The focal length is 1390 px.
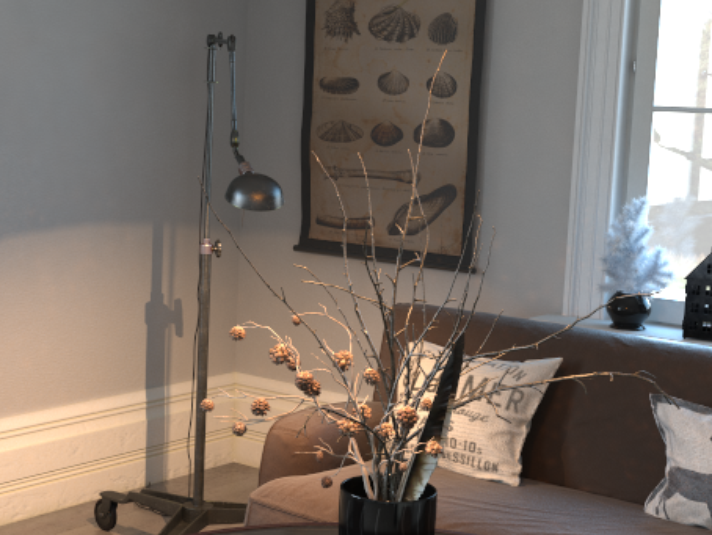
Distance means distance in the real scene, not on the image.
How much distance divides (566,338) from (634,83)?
3.23 feet

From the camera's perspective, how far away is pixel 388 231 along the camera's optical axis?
501 cm

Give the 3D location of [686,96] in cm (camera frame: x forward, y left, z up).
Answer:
(440, -102, 53)

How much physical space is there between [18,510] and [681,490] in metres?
2.25

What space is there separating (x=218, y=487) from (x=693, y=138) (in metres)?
2.11

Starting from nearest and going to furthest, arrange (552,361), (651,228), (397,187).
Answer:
1. (552,361)
2. (651,228)
3. (397,187)

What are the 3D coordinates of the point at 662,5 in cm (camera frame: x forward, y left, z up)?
(443, -95, 82)

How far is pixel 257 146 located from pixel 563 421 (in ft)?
6.36

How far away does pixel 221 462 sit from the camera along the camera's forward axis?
17.9ft

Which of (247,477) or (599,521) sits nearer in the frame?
(599,521)

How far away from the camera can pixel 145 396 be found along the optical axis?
510 cm

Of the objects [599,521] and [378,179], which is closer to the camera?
[599,521]

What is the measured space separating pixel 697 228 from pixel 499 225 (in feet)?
2.22

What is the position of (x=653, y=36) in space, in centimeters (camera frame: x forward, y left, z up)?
(445, -93, 72)

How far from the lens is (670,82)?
4.43m

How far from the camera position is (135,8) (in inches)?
192

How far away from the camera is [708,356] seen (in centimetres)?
377

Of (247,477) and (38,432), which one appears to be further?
(247,477)

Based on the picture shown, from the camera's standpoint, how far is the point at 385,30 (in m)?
4.94

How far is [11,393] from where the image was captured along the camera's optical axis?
4.59 metres

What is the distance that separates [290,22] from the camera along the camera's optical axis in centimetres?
523

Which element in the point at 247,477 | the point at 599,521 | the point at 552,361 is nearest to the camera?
the point at 599,521

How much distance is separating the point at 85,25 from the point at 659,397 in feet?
7.57
